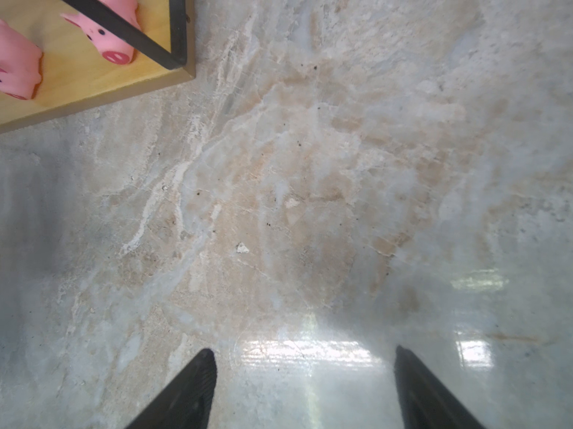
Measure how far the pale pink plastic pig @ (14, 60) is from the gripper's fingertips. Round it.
It's 0.30m.
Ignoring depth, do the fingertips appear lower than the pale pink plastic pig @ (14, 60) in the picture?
Yes.
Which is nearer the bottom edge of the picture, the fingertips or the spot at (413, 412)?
The spot at (413, 412) is nearer the bottom of the picture than the fingertips.
